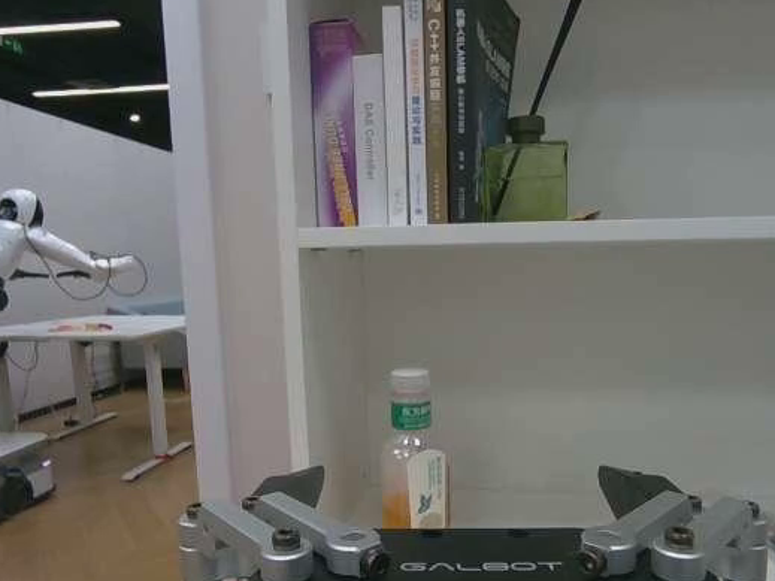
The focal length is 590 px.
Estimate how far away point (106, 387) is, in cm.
492.0
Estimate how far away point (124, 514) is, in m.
2.569
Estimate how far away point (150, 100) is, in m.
6.462
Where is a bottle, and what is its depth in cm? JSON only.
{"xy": [408, 383], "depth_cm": 58.0}
